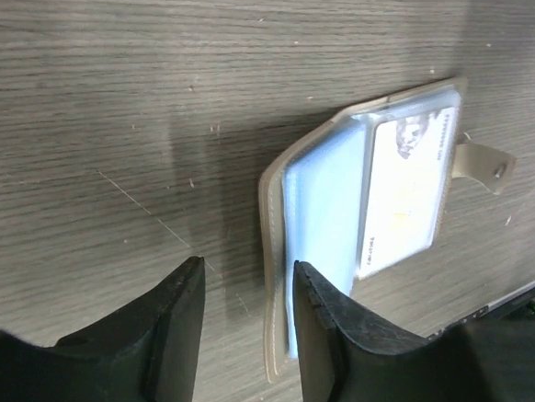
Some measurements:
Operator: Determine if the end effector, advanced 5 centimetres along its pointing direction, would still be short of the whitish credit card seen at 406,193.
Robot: Yes
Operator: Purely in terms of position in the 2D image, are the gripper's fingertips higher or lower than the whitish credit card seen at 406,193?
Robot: Lower
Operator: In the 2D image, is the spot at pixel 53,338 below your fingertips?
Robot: Yes
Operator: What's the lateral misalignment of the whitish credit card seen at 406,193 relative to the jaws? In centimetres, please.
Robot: Right by 8.4 centimetres
